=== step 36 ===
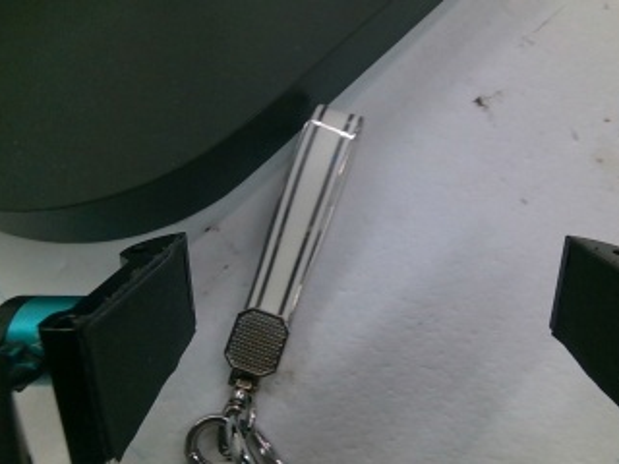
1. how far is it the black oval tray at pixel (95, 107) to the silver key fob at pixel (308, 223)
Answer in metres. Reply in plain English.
Around 0.092m, point to point.
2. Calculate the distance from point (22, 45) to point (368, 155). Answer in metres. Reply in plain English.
Best guess: 0.141m.
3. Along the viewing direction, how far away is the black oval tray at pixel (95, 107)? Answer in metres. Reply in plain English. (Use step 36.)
That's 0.159m.
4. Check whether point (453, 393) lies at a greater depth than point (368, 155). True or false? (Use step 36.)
False
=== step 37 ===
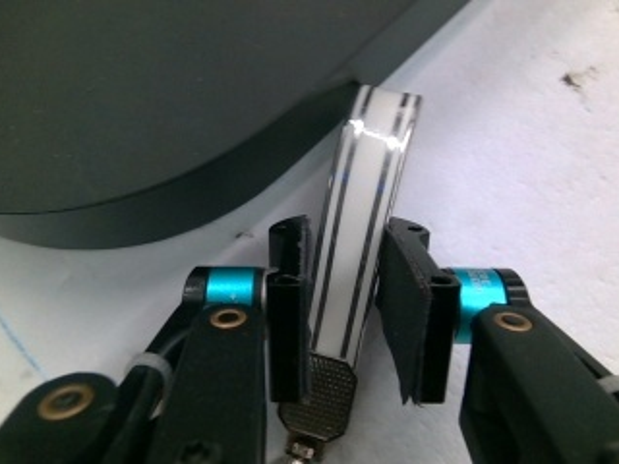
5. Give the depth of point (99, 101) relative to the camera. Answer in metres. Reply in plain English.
Roughly 0.127m.
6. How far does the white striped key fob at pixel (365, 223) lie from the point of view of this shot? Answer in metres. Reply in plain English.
Roughly 0.092m from the viewpoint.
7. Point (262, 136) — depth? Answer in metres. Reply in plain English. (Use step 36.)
Depth: 0.139m.
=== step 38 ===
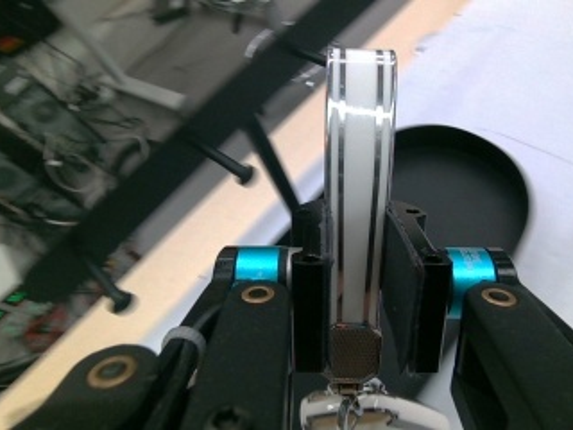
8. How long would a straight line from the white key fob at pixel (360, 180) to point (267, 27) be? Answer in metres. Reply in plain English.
Approximately 1.715m.
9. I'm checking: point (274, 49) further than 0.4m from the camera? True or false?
False
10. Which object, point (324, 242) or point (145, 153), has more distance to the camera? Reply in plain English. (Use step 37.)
Probably point (145, 153).
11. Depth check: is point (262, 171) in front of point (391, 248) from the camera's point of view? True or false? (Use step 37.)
False
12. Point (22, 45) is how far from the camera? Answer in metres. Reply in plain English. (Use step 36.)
Maybe 0.167m.
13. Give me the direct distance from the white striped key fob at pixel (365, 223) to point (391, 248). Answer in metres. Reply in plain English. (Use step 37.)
It's about 0.009m.
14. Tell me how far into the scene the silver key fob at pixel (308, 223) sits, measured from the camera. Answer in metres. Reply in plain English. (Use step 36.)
Close to 0.137m.
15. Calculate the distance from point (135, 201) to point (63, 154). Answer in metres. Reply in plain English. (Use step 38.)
Roughly 1.461m.
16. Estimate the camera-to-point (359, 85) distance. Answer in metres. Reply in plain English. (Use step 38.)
Roughly 0.091m.
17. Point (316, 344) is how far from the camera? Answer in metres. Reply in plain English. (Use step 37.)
I'd say 0.088m.
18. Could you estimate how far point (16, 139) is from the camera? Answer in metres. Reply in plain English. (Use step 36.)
About 0.154m from the camera.
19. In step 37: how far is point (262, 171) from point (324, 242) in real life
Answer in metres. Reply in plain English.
Somewhere around 0.031m.
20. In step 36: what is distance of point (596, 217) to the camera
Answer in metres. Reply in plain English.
About 0.150m.
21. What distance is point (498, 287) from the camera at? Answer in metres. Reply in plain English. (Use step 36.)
Depth: 0.141m.
